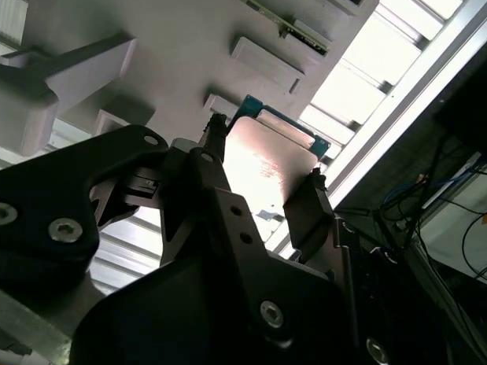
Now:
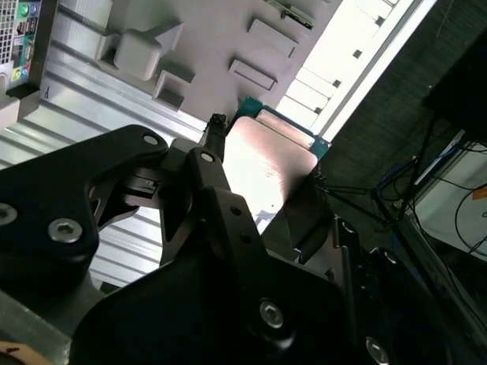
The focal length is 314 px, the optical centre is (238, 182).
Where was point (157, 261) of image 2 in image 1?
hidden
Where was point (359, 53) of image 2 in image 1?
[390, 86]
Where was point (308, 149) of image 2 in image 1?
moved
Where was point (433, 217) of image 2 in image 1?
[439, 240]
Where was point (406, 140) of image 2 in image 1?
[412, 157]
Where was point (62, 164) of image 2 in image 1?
on the gripper
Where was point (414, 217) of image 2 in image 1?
[418, 240]
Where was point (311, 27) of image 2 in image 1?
[324, 52]
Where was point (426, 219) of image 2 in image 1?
[431, 242]
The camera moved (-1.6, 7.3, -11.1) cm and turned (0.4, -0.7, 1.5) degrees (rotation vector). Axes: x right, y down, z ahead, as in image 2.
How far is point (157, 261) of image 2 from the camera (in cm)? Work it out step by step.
Same point in image 1: hidden, so can't triangulate
Depth ~ 55.2 cm
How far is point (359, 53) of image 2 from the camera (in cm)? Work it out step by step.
Same point in image 1: (390, 86)
Lens distortion: small
Without the rotation = (390, 86) rotated by (-0.4, 0.7, -1.5) degrees = (392, 84)
Parallax in x = 392 - 359 = 33 px
Pixels from centre = 392 - 238 = 154 px
Depth = (focal length * move right - pixels from centre * move ahead) / parallax = (314 * (-1.6) - 154 * (-11.1)) / 33 = (-502.4 - (-1709.4)) / 33 = 1207 / 33 = 36.6 cm
